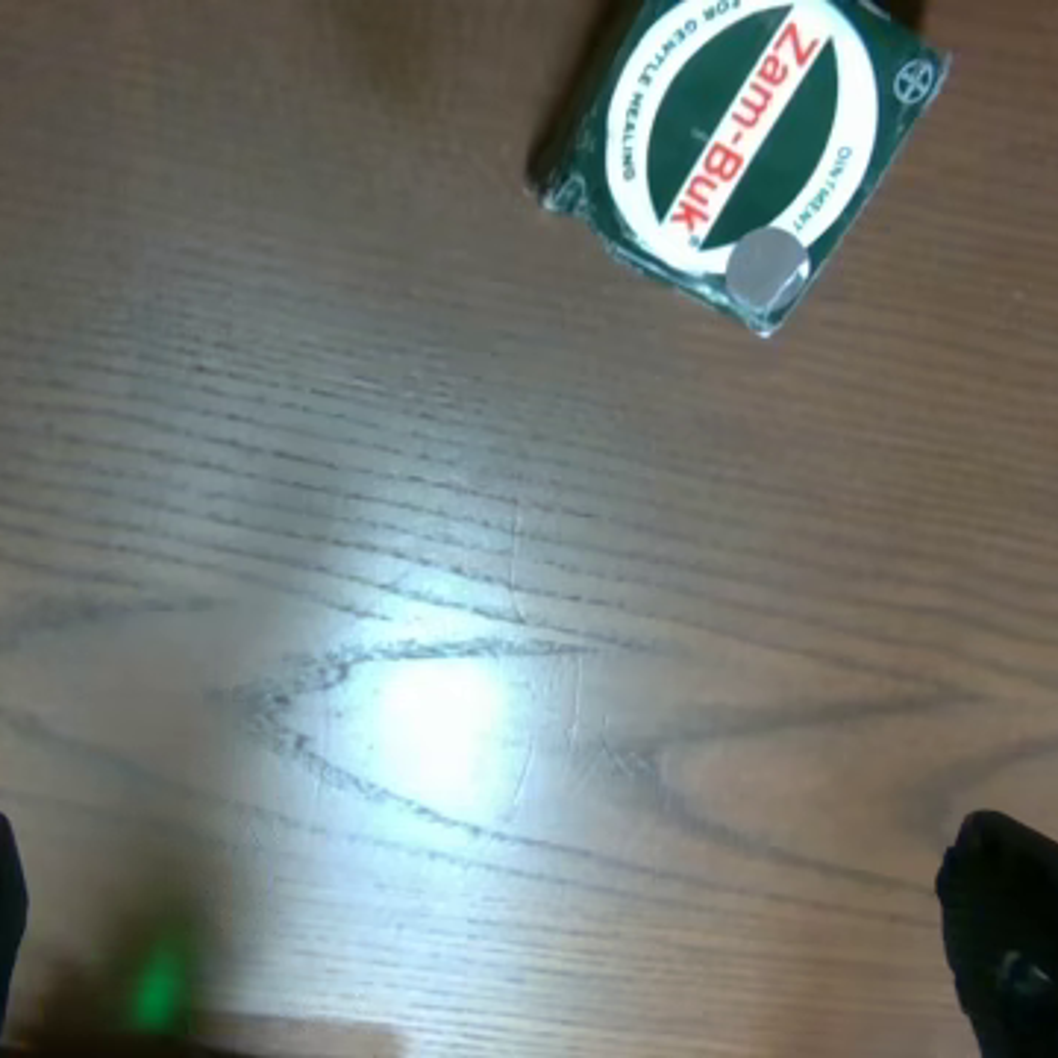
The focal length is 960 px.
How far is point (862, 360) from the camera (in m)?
0.237
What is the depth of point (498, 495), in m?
0.251
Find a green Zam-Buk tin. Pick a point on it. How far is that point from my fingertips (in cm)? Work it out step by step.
Where the fingertips would meet: at (465, 869), depth ≈ 9.5 cm
Green Zam-Buk tin: at (756, 98), depth ≈ 18.7 cm
Ahead = object depth - fingertip depth = 18.7 - 9.5 = 9.2 cm
Right of the fingertips ≈ 5.6 cm
Down from the fingertips ≈ -11.9 cm
Straight-line distance = √(ahead² + right² + down²) = √(9.2² + 5.6² + (-11.9)²) = 16.1 cm
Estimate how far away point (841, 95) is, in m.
0.186
